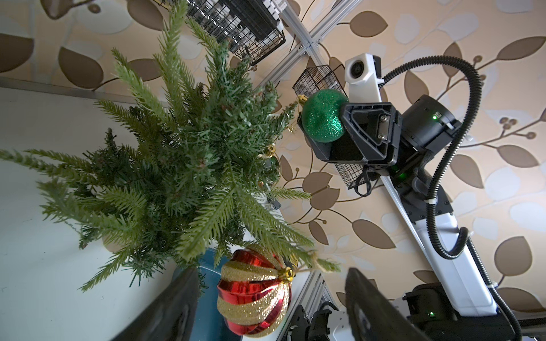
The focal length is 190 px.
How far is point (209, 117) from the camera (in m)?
0.163
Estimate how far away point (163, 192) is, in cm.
19.9
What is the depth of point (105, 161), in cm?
17.6
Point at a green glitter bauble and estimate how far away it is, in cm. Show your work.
Position in the image: (321, 117)
Edge pixels: (302, 113), (339, 117)
Apparent size = √((339 − 302)² + (117 − 113)²) = 37 px
Actual size ≈ 4.5 cm
Distance = focal length × actual size ÷ apparent size = 190 × 4.5 ÷ 37 = 23.1 cm
